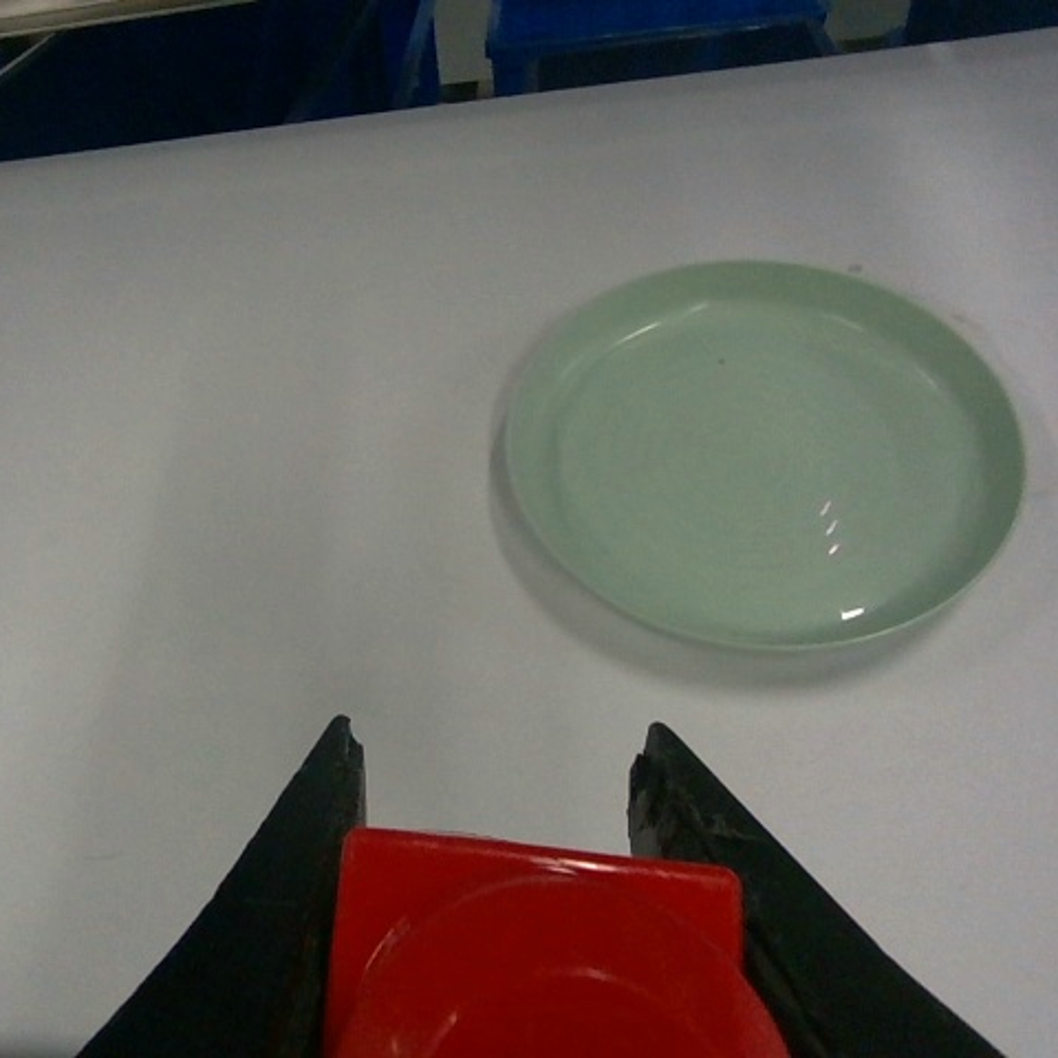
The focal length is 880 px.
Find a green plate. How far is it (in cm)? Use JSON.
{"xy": [763, 452], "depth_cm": 34.2}
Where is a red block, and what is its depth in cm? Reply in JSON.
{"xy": [547, 948], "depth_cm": 6.4}
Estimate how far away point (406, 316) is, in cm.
42.6
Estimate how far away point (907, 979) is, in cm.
6.5
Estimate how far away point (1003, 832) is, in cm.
26.1
